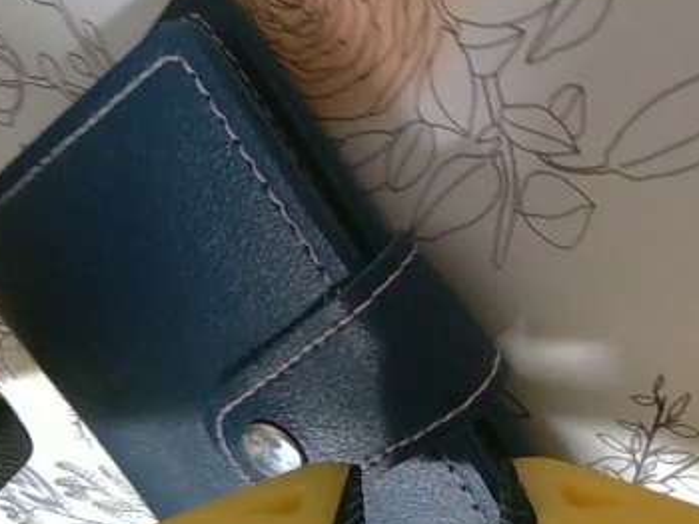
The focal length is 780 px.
camera to the spot at (164, 153) distance pls
Tell me briefly. -> About 10 cm from the camera.
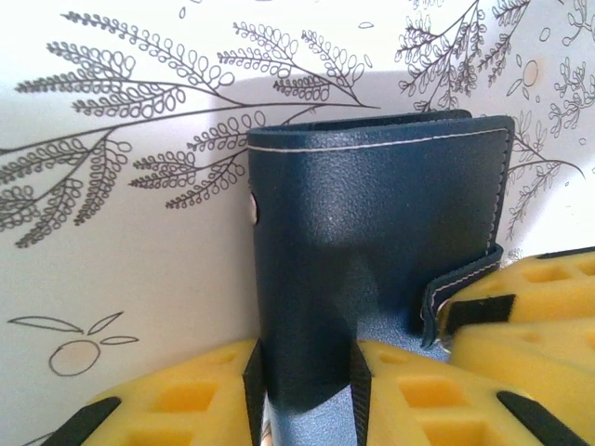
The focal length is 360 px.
camera to the spot at (577, 386) distance pls
Tell me briefly. -> About 6 cm from the camera.
